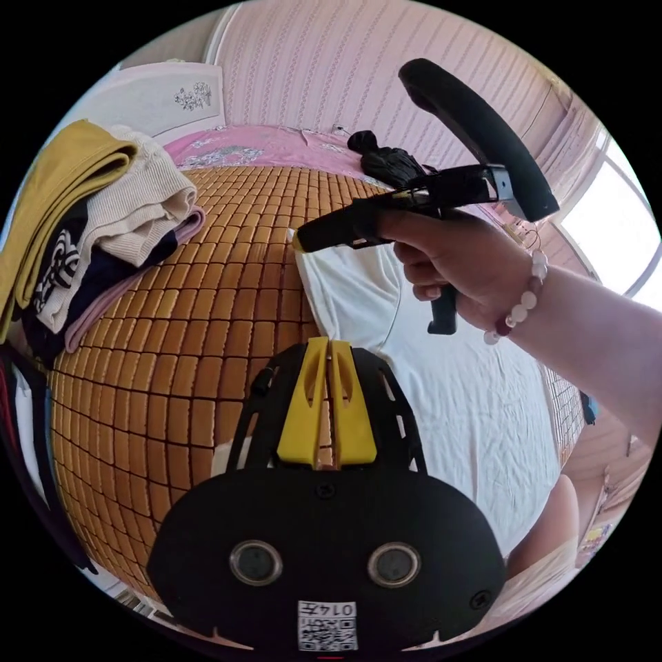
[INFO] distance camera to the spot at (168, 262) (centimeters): 18.4
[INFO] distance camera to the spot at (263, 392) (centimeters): 7.9
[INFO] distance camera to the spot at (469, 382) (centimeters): 21.0
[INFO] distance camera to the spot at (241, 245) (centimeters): 21.9
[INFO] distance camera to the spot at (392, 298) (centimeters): 22.8
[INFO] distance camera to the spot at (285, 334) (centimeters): 18.2
